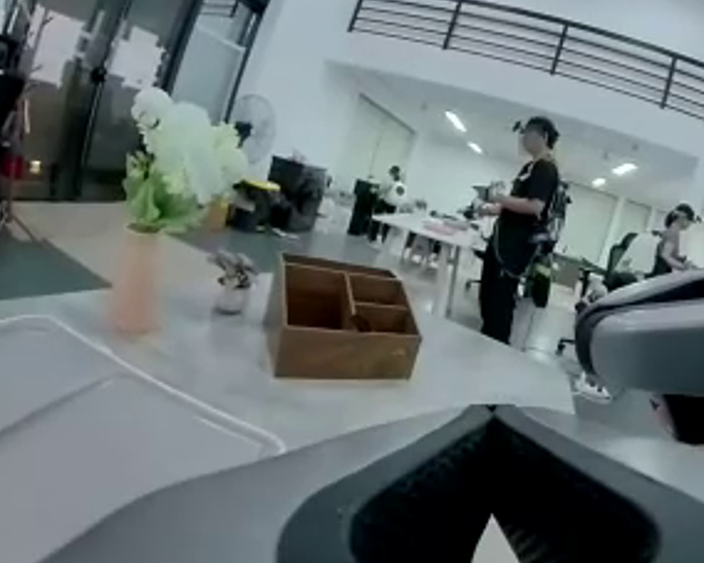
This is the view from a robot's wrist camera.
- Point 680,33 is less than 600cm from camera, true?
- Yes
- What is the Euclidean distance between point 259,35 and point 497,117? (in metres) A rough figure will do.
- Roughly 3.20m in a straight line.
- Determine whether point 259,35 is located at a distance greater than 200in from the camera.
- No
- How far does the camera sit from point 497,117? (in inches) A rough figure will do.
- Maybe 175in.
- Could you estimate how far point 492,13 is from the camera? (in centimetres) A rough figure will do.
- Depth: 379cm.
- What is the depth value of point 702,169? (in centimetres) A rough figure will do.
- That's 288cm.
